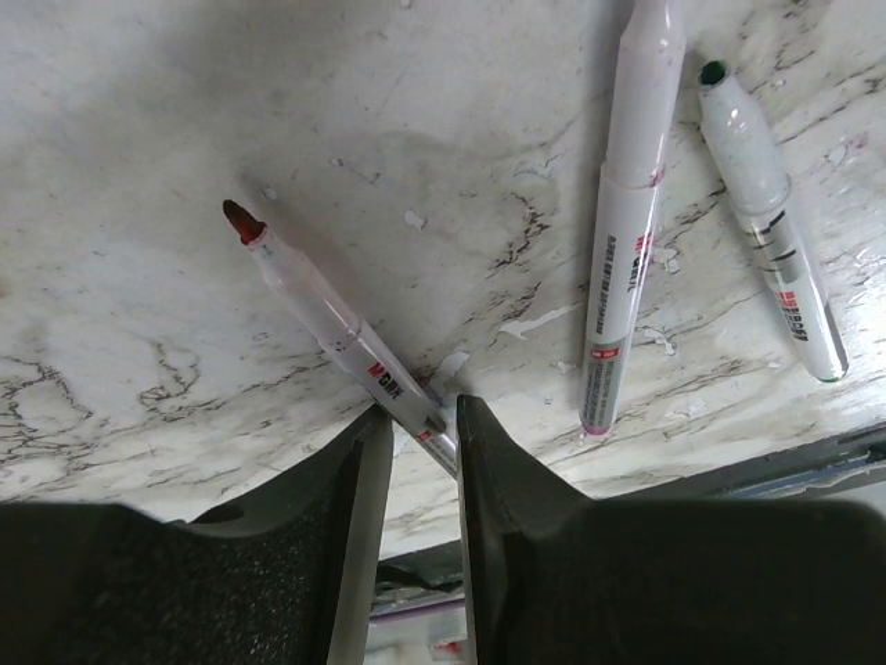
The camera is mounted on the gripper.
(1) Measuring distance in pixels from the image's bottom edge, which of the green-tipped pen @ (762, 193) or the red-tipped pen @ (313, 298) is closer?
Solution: The red-tipped pen.
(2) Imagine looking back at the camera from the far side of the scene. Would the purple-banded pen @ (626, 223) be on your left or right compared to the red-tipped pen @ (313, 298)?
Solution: Left.
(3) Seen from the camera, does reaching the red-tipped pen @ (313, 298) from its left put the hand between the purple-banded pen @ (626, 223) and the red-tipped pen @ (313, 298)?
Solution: No.
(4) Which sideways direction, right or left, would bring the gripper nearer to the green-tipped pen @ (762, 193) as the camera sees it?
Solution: Right.
